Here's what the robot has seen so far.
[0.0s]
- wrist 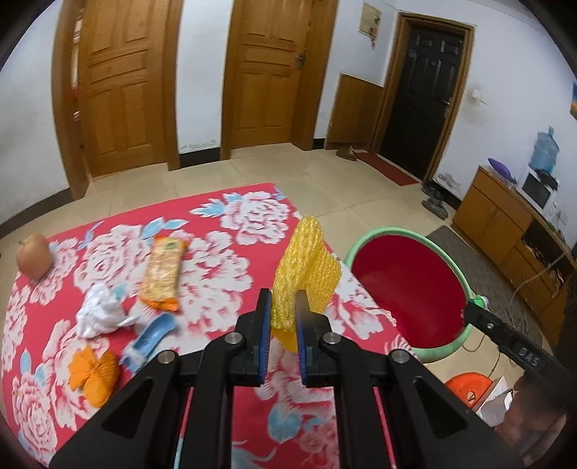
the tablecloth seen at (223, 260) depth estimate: 0.9 ft.
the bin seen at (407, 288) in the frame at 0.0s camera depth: 1.4 ft.
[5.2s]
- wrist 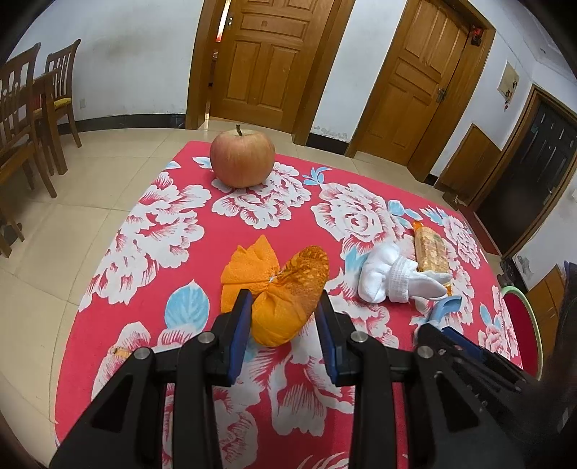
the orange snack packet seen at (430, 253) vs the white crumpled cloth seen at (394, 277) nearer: The white crumpled cloth.
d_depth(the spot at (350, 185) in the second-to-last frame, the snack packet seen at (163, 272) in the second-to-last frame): 4.9 ft.
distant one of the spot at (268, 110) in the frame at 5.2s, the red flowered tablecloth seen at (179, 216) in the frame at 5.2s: The spot at (268, 110) in the frame at 5.2s.
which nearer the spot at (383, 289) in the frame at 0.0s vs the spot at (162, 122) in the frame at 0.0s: The spot at (383, 289) in the frame at 0.0s.
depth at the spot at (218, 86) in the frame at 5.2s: 5.0 ft.
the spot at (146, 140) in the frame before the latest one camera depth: 4.8 ft.
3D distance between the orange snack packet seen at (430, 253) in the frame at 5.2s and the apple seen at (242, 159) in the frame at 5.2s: 0.7 ft.
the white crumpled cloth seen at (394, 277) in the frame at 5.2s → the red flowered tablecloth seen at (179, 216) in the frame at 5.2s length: 0.6 ft.
